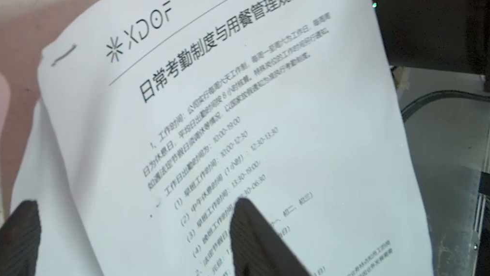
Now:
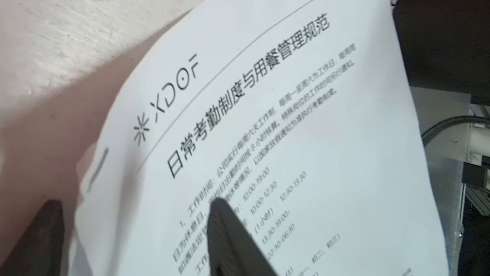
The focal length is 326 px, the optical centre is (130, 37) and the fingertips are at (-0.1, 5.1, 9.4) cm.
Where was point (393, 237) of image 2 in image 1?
[369, 206]
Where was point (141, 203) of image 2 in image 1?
[112, 116]
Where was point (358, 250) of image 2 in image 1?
[331, 211]
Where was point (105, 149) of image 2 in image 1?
[71, 46]
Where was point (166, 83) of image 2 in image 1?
[140, 19]
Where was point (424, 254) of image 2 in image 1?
[404, 231]
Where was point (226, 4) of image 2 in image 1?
out of view
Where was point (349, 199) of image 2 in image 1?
[322, 160]
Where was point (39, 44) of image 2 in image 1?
out of view
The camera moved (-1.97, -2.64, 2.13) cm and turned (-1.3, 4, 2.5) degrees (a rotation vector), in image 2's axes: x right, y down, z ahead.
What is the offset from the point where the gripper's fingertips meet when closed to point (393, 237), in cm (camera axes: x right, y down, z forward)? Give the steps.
In image 1: (369, 206)
Lens distortion: small
Without the rotation = (369, 206) rotated by (1.3, -4, -2.5) degrees = (340, 180)
Parallax in y = 180 - 237 = -57 px
Pixels from centre = 180 - 37 = 143 px
Depth = (focal length · move down - pixels from centre · move ahead) / parallax = (326 · (-2.64) - 143 · 2.13) / (-57) = (-860.64 - 304.59) / (-57) = -1165.23 / (-57) = 20.4 cm
Right of the camera ≈ 16.4 cm
Down from the camera ≈ 11.7 cm
From the fingertips = (right, down, depth) - fingertips = (16.4, 11.7, 20.4) - (-0.1, 5.1, 9.4) = (16.5, 6.6, 11.0) cm
Between the fingers? no
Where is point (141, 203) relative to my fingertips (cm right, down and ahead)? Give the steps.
In image 1: (112, 116)
Lens distortion: small
Without the rotation = (112, 116) rotated by (1.3, -4, -2.5) degrees = (93, 110)
Parallax in y = 110 - 203 = -93 px
Pixels from centre = 110 - 37 = 73 px
Depth = (focal length · move down - pixels from centre · move ahead) / parallax = (326 · (-2.64) - 73 · 2.13) / (-93) = (-860.64 - 155.49) / (-93) = -1016.13 / (-93) = 10.9 cm
Right of the camera ≈ 0.3 cm
Down from the camera ≈ 5.2 cm
From the fingertips = (right, down, depth) - fingertips = (0.3, 5.2, 10.9) - (-0.1, 5.1, 9.4) = (0.4, 0.1, 1.5) cm
Between the fingers? maybe
